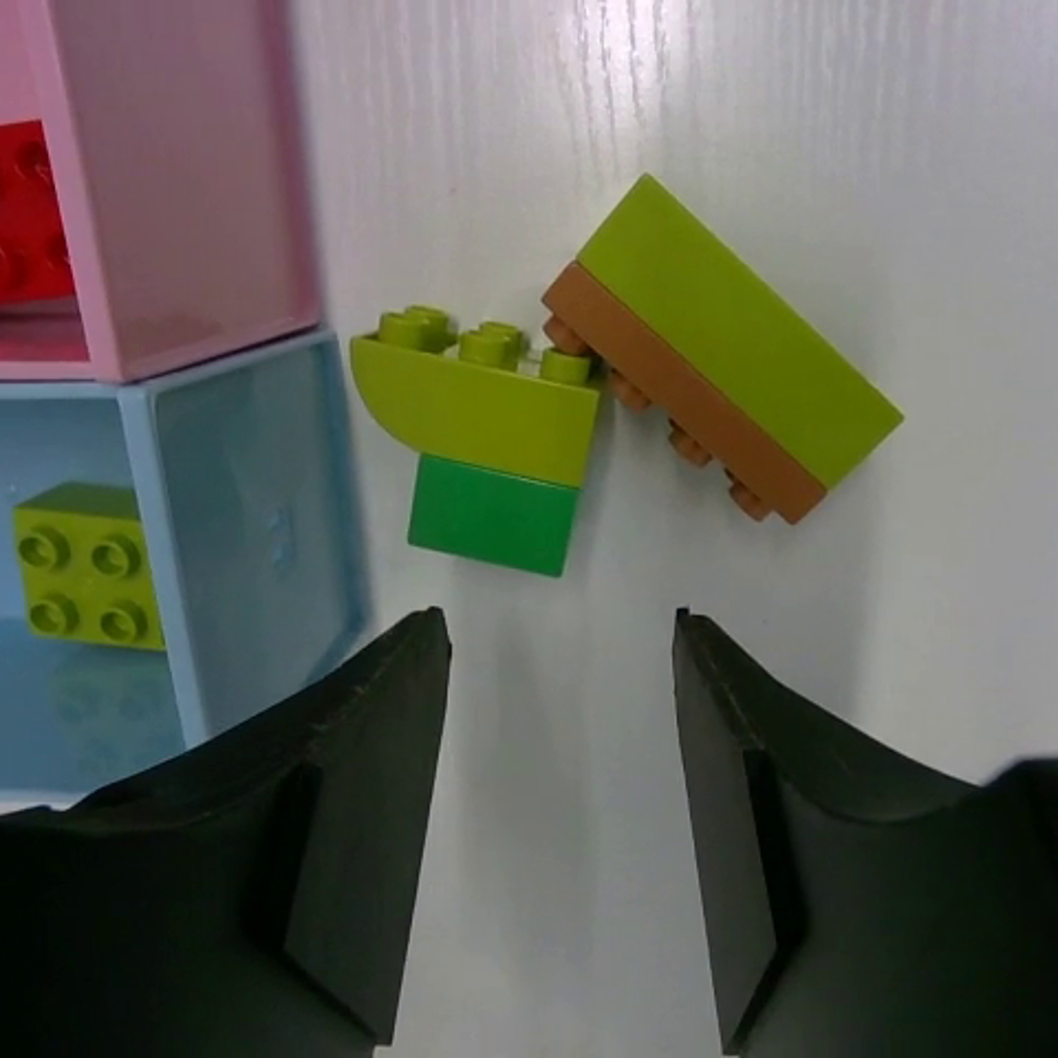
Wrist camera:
In a list sorted by decreasing x-coordinate, would an object exactly at the image centre come after or before the green lego located at column 82, row 549?
=> before
If you convert top-origin pixel y to y-up coordinates using y' = height - y, which has the smaller y', the green lego located at column 82, row 549 or the yellow-green curved lego located at column 655, row 254?
=> the green lego
In a per-half count of items, which half's total, right or left, does the light blue tray located at column 228, row 446 not add to?
=> right
Seen from behind a backlit sign showing this photo, does the green lego located at column 82, row 549 appear to the left or right of the yellow-green curved lego located at column 655, row 254?
=> right
If the light blue tray located at column 228, row 446 were pushed directly toward the centre of the photo, which way would it move in the image, right or left?
=> right
